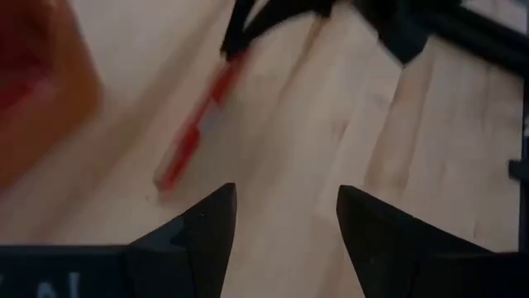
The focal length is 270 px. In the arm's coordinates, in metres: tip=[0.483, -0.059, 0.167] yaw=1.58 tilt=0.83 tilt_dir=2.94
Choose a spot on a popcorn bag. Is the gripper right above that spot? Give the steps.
Popcorn bag: at (48, 78)
Going straight down, the gripper lands at: (239, 247)
Offset right in the image ≈ -0.158 m
Offset up in the image ≈ 0.105 m
Image right, in the arm's axes = (cos(yaw), sin(yaw)) = (cos(1.58), sin(1.58)) = (-0.009, 1.000)
Image up, in the arm's axes = (-sin(yaw), cos(yaw)) = (-1.000, -0.009)
Move = offset right × image right + offset up × image up = -0.158 × (-0.009, 1.000) + 0.105 × (-1.000, -0.009) = (-0.104, -0.159) m
Target = tip + move = (0.483, -0.059) + (-0.104, -0.159) = (0.379, -0.218) m
Distance to move = √((-0.104)² + (-0.159)²) = 0.190 m
Lined up (within 0.02 m)? 0.190 ≥ 0.02, so no
